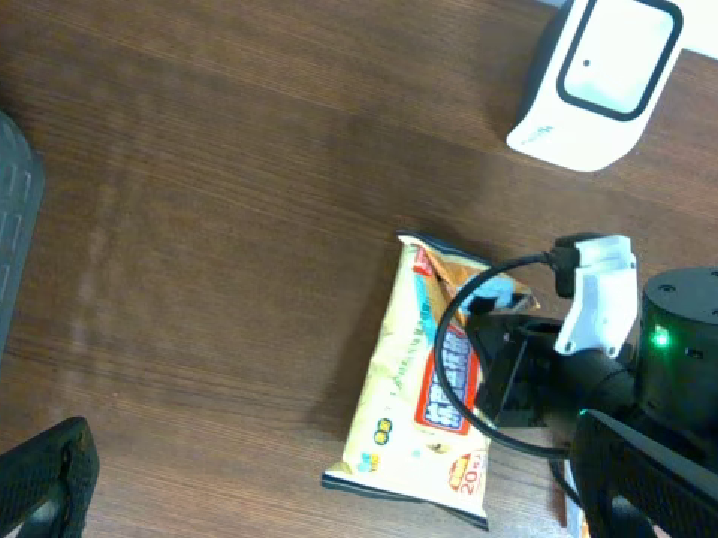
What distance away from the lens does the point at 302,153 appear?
1.358 feet

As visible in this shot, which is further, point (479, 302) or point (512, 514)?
point (512, 514)

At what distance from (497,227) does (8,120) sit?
390 millimetres

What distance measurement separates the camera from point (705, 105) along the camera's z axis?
0.465 meters

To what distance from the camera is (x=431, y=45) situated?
1.420ft

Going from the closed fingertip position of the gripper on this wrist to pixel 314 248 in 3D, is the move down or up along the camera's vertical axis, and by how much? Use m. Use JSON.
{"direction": "up", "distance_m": 0.051}

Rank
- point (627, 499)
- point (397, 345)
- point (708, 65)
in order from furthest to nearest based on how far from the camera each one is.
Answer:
point (708, 65), point (397, 345), point (627, 499)

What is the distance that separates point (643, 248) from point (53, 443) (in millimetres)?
487

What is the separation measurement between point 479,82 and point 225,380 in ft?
1.118

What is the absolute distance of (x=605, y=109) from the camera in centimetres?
37.7

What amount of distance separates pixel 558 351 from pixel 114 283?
337 mm

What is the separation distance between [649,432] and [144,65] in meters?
0.437

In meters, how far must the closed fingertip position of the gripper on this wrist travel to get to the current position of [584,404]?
0.224

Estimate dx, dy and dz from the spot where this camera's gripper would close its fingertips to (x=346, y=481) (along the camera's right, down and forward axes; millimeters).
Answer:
(-5, 133, 283)

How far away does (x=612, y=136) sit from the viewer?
1.260ft

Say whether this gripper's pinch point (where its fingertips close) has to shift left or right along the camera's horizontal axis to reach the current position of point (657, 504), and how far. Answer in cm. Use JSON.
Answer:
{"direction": "right", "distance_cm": 5.0}

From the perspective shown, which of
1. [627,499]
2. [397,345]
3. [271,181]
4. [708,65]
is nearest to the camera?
[627,499]

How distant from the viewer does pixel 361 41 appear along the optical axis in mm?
425

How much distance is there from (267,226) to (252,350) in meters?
0.105

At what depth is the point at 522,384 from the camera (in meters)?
0.311

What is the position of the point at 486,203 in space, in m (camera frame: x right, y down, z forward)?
(0.112, -0.057, 0.433)

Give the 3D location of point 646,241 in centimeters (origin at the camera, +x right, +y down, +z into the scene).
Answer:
(26.3, -2.5, 45.2)

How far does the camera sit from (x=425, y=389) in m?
0.375

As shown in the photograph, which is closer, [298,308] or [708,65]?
[298,308]

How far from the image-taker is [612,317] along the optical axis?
0.304 meters

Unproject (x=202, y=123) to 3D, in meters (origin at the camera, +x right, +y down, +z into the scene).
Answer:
(-0.132, -0.123, 0.404)
